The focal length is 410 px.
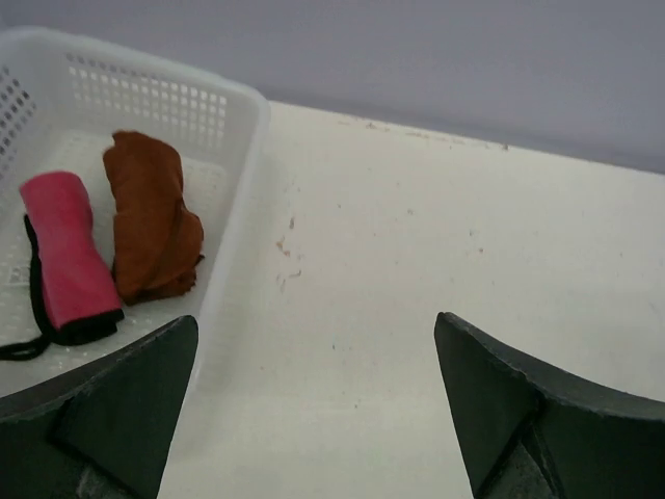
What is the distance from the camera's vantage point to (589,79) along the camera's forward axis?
0.561 meters

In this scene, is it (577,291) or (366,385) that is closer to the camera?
(366,385)

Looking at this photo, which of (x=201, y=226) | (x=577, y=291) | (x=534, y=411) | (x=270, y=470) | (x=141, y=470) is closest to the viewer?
(x=534, y=411)

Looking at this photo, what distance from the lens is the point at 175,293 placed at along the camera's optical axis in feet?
1.255

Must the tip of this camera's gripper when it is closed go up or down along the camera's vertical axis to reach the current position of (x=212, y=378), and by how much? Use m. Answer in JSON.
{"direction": "down", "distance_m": 0.095}

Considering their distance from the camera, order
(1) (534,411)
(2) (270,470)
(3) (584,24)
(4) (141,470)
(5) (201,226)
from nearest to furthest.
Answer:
(1) (534,411) < (4) (141,470) < (2) (270,470) < (5) (201,226) < (3) (584,24)

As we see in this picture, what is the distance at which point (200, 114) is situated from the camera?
0.442m

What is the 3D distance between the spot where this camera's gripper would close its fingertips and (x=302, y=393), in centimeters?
27.5

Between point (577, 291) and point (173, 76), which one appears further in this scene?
point (577, 291)

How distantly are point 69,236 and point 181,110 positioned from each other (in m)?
0.179

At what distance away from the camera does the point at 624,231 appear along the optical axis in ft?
2.078

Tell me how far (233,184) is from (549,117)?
49.2 cm

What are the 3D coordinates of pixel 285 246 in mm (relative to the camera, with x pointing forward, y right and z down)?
(466, -62, -7)

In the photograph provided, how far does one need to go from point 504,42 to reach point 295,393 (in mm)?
488

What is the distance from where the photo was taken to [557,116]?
622 mm

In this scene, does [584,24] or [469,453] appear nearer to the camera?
[469,453]

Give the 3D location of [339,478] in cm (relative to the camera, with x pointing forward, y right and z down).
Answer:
(37.0, 0.0, 20.8)

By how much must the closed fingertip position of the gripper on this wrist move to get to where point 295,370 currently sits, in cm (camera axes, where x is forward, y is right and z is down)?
(25.7, -3.6, 9.3)

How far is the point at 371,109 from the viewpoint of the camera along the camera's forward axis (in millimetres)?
600

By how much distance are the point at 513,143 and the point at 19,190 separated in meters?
0.667

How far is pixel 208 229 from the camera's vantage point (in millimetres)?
450

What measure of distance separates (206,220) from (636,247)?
63.6cm

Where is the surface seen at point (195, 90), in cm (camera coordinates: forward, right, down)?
(42.1, -15.0, -16.9)

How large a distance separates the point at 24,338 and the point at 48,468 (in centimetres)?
36.8

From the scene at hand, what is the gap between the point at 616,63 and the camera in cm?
53.9

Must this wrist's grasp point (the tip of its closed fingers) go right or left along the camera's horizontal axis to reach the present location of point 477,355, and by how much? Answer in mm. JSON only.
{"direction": "right", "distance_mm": 45}

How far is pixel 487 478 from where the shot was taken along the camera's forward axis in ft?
0.331
